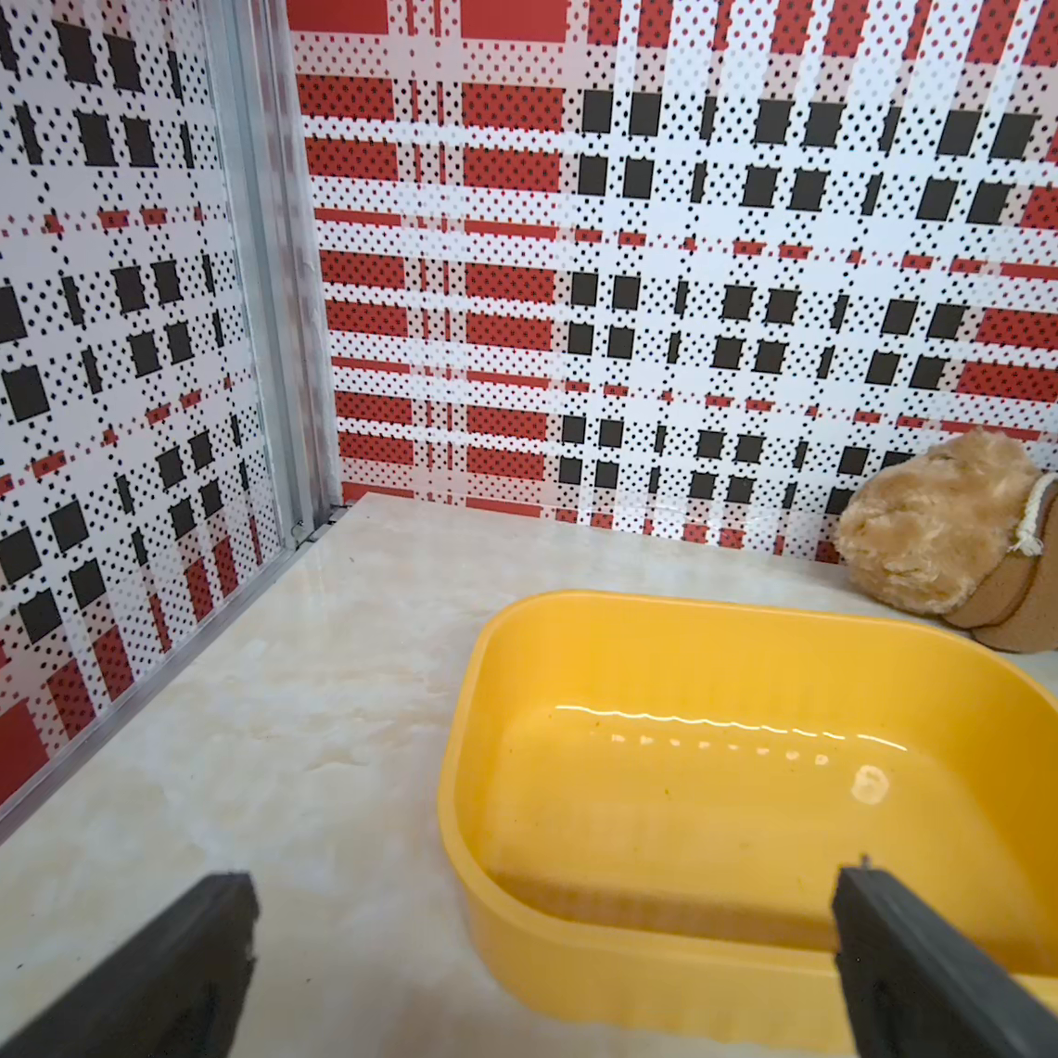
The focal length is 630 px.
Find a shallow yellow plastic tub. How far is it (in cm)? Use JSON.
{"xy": [689, 755], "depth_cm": 31.2}
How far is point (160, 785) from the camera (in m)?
0.280
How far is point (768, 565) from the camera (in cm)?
47.3
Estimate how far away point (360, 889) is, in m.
0.246
